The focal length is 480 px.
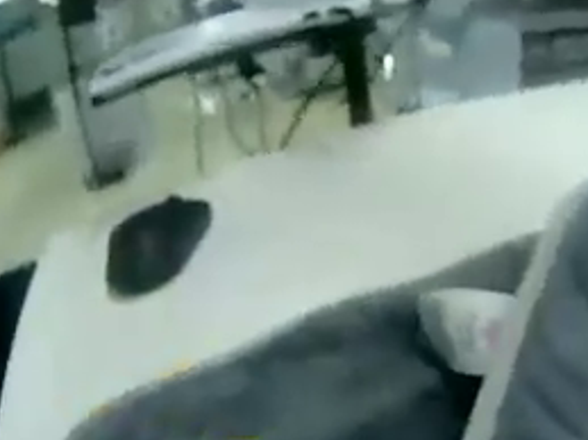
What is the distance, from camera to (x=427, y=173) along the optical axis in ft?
1.159

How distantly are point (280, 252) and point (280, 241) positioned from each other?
1.4cm

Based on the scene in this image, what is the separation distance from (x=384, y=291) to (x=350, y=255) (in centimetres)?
4.7

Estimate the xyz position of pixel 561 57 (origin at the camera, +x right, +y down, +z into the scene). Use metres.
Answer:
(1.130, -0.754, 1.799)

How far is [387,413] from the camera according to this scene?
163 mm

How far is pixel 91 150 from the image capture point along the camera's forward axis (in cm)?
317.6

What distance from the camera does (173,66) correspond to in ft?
1.247

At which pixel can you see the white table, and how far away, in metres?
(405, 193), 0.327 metres

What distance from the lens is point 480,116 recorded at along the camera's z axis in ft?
1.509

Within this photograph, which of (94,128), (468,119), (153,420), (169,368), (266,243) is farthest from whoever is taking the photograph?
(94,128)

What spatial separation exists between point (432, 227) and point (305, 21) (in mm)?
227

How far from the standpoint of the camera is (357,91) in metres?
0.632

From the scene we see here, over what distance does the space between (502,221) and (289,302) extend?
136mm

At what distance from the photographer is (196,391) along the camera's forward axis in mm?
203

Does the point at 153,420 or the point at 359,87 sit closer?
the point at 153,420

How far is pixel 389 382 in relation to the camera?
177mm

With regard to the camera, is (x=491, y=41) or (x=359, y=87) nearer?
(x=359, y=87)

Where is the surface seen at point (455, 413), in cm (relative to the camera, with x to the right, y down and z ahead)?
(5.4, 7.0, 15.5)
